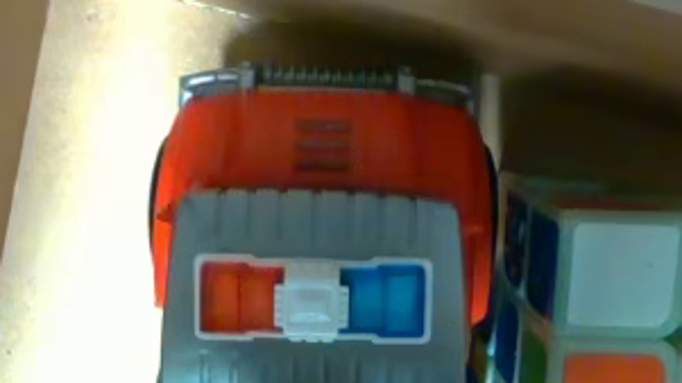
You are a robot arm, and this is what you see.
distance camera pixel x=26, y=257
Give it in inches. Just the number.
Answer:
6.6
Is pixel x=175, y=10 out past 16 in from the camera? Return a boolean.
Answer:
false
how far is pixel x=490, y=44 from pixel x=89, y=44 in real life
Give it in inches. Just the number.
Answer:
3.5
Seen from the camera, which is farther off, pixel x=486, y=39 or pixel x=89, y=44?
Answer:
pixel x=89, y=44
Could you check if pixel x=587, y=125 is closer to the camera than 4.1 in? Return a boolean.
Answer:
false
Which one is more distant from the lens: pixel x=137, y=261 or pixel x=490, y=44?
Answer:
pixel x=137, y=261
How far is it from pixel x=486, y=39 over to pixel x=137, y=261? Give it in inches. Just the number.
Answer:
3.7
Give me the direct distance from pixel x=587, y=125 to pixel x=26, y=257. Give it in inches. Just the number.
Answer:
5.1
